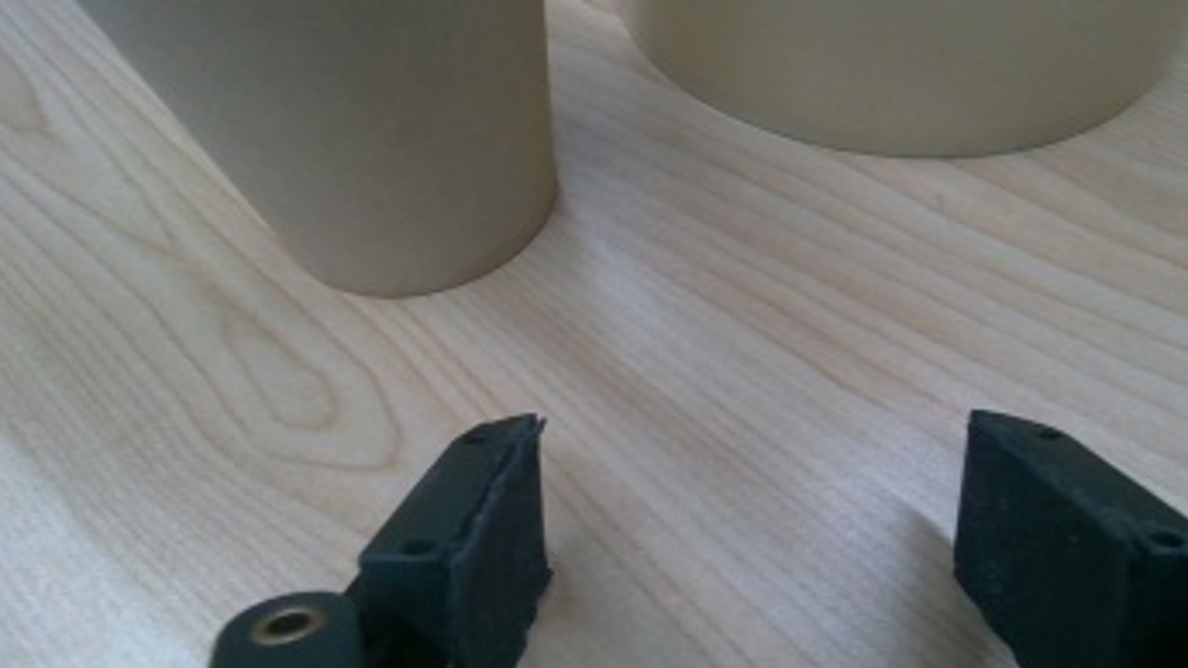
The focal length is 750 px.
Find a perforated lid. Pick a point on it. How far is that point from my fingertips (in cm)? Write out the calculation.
Where the fingertips would meet: pixel (745, 470), depth ≈ 11.2 cm
Perforated lid: pixel (907, 67), depth ≈ 13.3 cm
Ahead = object depth - fingertip depth = 13.3 - 11.2 = 2.1 cm
Right of the fingertips ≈ 3.1 cm
Down from the fingertips ≈ -7.0 cm
Straight-line distance = √(ahead² + right² + down²) = √(2.1² + 3.1² + (-7.0)²) = 7.9 cm
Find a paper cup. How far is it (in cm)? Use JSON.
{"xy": [373, 139], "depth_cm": 10.3}
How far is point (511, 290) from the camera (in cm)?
13.2
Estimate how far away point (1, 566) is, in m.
0.107
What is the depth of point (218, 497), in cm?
11.2
